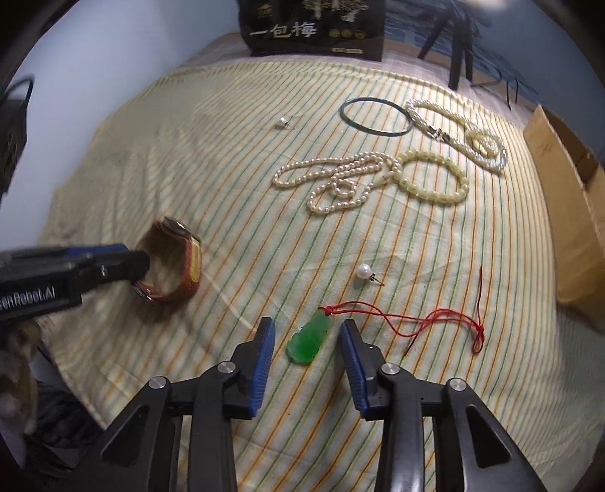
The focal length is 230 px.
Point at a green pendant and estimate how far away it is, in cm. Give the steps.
Pixel: (308, 339)
Edge pixels: (298, 330), (321, 345)
Apparent size = sqrt((321 - 298)^2 + (345 - 330)^2) = 27 px
True size ≈ 1.5 cm
Depth = focal length * true size / apparent size = 230 * 1.5 / 27 = 12.8 cm
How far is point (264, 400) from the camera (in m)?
0.112
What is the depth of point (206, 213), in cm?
15.9
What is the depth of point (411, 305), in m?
0.123
